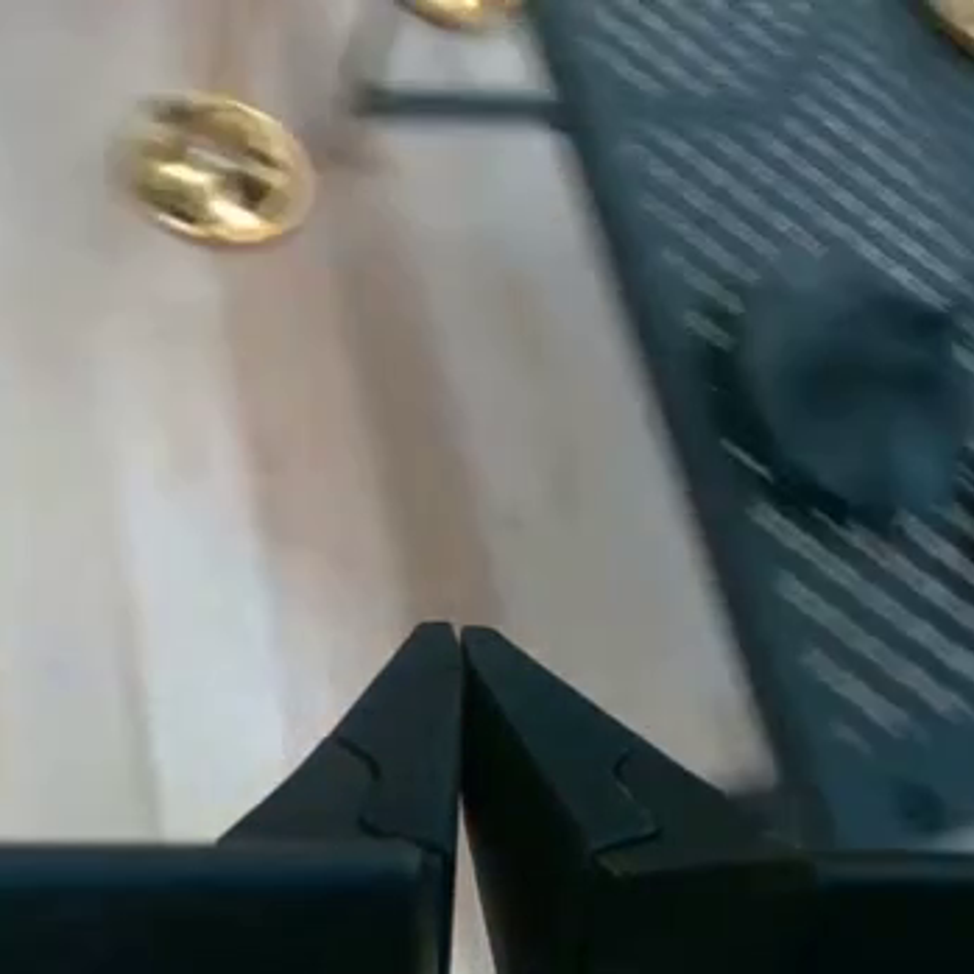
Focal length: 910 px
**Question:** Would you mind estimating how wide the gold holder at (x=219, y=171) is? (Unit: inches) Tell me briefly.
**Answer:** For the gold holder at (x=219, y=171), the width is 2.9 inches.

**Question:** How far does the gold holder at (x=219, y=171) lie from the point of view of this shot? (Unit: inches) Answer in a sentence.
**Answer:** Judging by eye, the gold holder at (x=219, y=171) is 13.5 inches from the camera.

